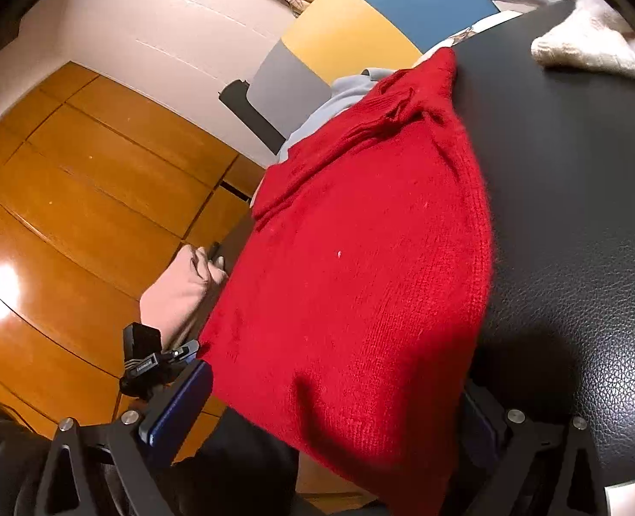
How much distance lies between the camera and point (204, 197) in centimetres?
139.9

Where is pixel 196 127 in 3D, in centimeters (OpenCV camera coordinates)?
(-80.8, -89.4, 149.6)

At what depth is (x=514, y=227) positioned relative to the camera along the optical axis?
117 millimetres

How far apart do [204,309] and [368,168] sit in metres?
0.466

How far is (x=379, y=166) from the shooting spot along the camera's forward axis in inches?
9.34

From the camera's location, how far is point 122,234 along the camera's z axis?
1051mm

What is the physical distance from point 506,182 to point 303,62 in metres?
1.065

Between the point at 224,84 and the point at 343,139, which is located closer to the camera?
the point at 343,139

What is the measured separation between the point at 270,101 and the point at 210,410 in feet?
4.905

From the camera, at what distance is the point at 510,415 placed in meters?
0.056

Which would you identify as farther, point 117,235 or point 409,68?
point 117,235

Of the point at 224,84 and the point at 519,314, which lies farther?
the point at 224,84

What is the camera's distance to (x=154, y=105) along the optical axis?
52.24 inches

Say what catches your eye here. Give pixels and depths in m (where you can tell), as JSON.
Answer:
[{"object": "light blue hoodie", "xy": [347, 92], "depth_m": 0.775}, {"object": "pink sleeve", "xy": [180, 294], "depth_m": 0.528}, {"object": "cream folded garment", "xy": [592, 44]}, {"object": "chair", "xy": [343, 27]}]

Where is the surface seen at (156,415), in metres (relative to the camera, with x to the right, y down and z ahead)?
(-0.055, 0.051, 0.065)

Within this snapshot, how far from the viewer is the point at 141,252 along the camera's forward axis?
109.6 cm

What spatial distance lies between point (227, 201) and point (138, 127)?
0.812 meters

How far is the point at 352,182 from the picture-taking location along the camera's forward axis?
0.258 m
